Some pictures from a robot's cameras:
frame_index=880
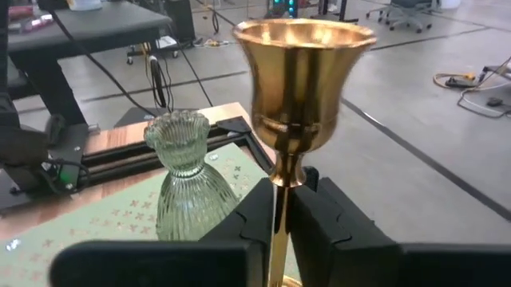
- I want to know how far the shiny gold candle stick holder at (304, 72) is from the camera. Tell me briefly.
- Close to 7 cm.
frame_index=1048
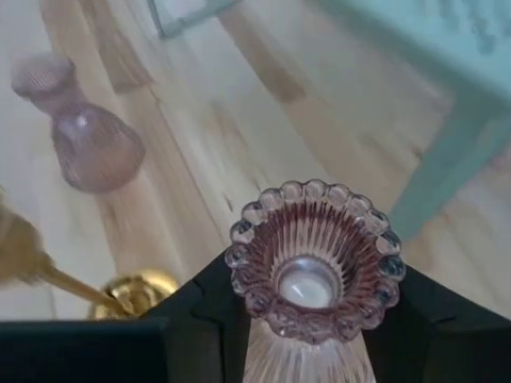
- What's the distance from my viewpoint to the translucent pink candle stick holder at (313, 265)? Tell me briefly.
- Its depth is about 9 cm.
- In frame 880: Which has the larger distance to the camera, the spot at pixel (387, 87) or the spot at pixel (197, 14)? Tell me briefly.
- The spot at pixel (197, 14) is further.
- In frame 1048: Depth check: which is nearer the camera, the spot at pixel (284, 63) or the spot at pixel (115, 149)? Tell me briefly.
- Should be the spot at pixel (115, 149).
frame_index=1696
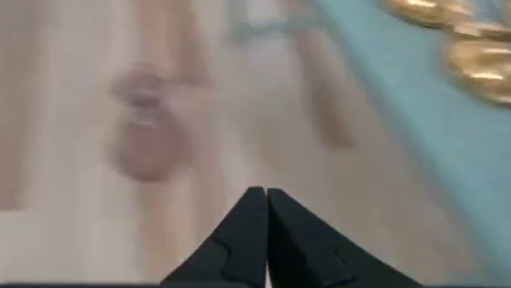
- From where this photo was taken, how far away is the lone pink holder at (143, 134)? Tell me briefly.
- The lone pink holder at (143, 134) sits about 36 cm away.
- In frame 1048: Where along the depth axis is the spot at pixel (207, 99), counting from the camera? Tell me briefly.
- 32 cm or so.
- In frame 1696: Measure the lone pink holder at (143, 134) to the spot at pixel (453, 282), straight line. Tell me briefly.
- 29 cm
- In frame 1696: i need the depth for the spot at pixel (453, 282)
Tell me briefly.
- Roughly 34 cm.
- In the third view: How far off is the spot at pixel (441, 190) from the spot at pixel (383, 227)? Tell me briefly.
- ~17 cm
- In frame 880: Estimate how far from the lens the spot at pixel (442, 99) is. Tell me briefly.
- About 247 cm from the camera.
